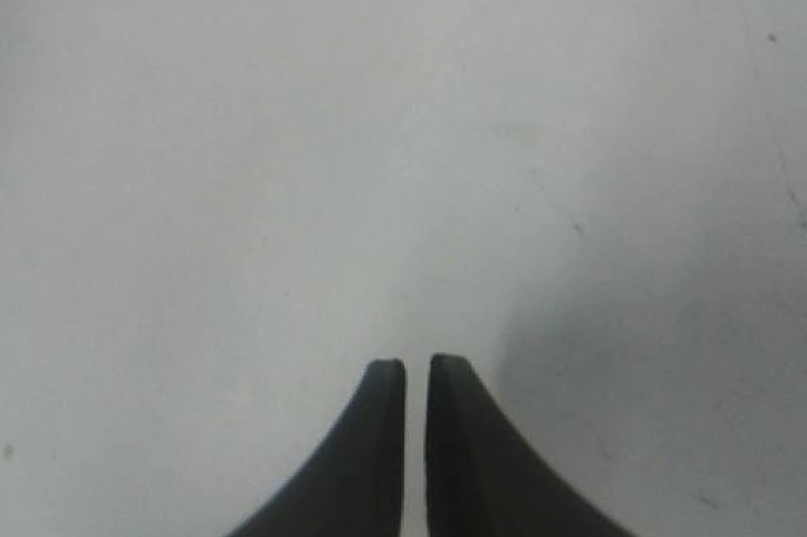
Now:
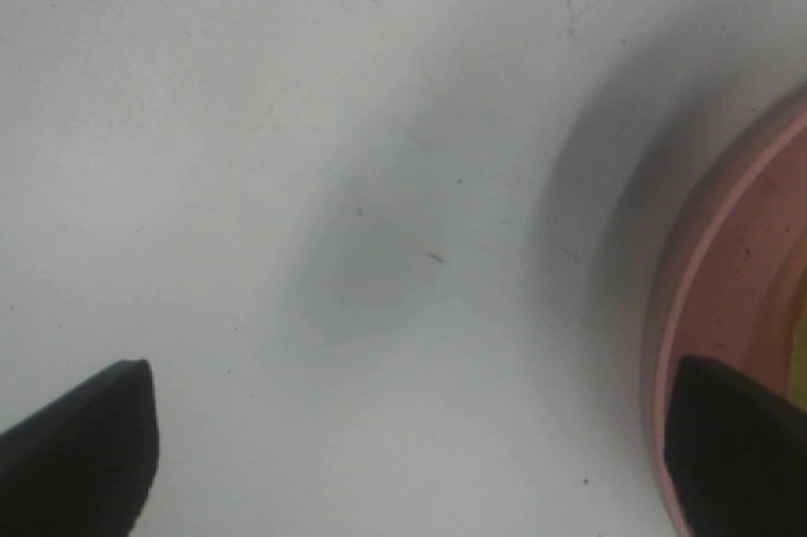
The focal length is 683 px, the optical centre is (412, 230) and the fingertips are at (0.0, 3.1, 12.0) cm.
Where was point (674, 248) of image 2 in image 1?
out of view
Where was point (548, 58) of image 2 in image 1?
[786, 256]
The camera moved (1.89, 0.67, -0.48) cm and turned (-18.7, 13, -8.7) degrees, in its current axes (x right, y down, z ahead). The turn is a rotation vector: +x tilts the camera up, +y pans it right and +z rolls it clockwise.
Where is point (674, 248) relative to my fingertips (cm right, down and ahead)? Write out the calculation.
Same point in image 1: out of view, so can't triangulate
Depth ≈ 21.9 cm
Right of the camera = (x - centre x) × depth / focal length = (674 - 412) × 21.9 / 683 = 8.4 cm
Down from the camera = (y - centre y) × depth / focal length = (248 - 230) × 21.9 / 683 = 0.6 cm
From the fingertips = (right, down, depth) - fingertips = (8.4, 0.6, 21.9) - (0.0, 3.1, 12.0) = (8.4, -2.5, 9.9) cm
Between the fingers? no
